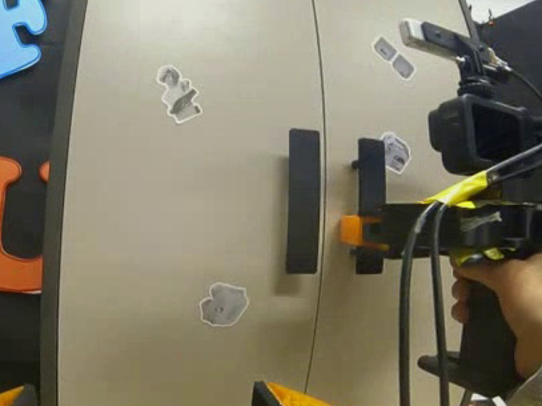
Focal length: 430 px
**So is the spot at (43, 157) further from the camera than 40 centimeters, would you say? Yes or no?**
Yes.

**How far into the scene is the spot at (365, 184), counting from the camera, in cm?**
Looks like 38.0 centimeters.

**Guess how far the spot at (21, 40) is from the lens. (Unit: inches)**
Maybe 25.4 inches.

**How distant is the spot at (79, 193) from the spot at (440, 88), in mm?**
Approximately 406 millimeters.

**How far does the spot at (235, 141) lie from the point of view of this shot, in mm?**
It's about 370 millimeters away.

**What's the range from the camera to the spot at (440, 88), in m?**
0.455 meters, roughly.

